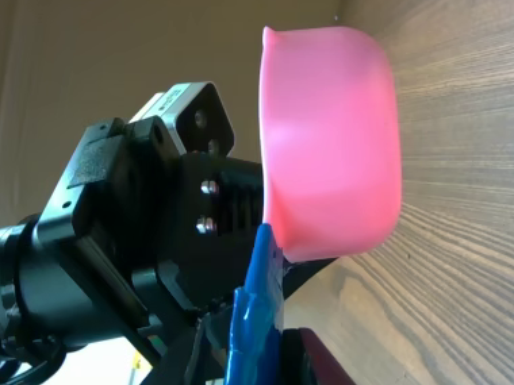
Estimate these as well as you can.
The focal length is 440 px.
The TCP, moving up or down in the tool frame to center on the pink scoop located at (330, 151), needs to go 3 cm up.
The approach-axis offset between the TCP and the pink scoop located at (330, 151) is 3 cm.
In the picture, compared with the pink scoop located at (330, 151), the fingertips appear lower.
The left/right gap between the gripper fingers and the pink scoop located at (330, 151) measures 2 cm to the right.
